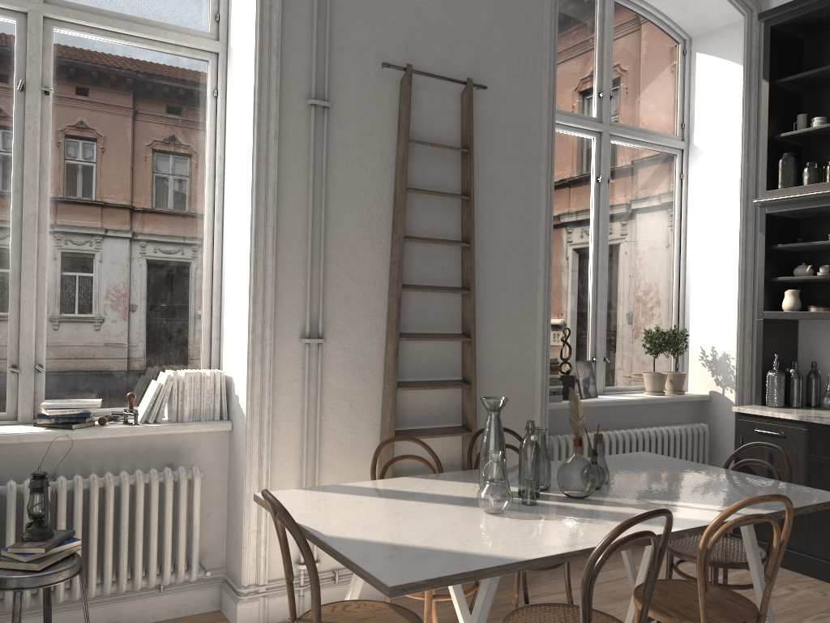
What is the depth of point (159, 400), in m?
3.461
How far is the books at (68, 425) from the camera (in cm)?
329.6
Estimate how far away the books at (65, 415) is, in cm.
329.6
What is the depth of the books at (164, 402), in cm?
352.5
